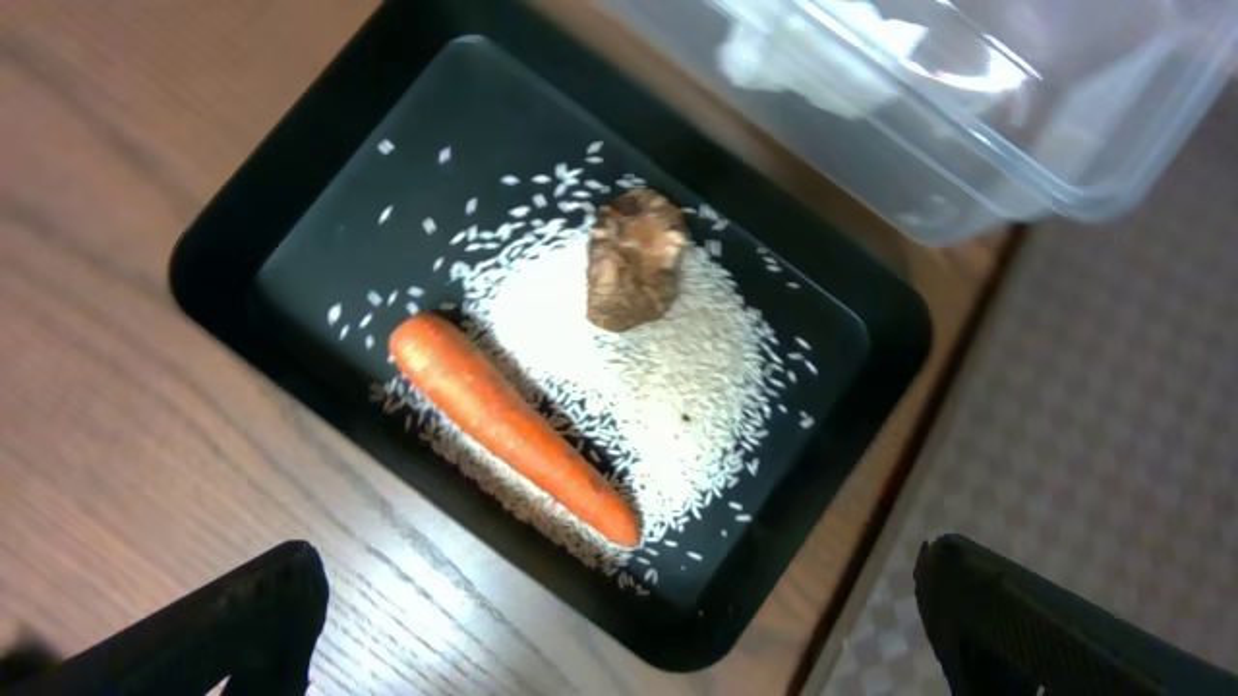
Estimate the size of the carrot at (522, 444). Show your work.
True size ≈ 13.2 cm
Edges: (401, 323), (624, 546)
Size in the image = √((624 − 401)² + (546 − 323)²) = 315 px
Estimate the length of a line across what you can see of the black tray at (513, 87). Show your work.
True size ≈ 27.0 cm
Edges: (289, 115), (823, 506)
Size in the image = √((823 − 289)² + (506 − 115)²) = 662 px
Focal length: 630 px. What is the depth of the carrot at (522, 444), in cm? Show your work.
Distance from the camera = focal length × true size / size in the image = 630 × 13.2 / 315 = 26.4 cm
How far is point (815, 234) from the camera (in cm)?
27.1
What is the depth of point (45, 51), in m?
0.287
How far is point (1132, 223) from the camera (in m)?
0.310
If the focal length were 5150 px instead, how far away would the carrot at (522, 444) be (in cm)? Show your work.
Distance from the camera = focal length × true size / size in the image = 5150 × 13.2 / 315 = 215.8 cm
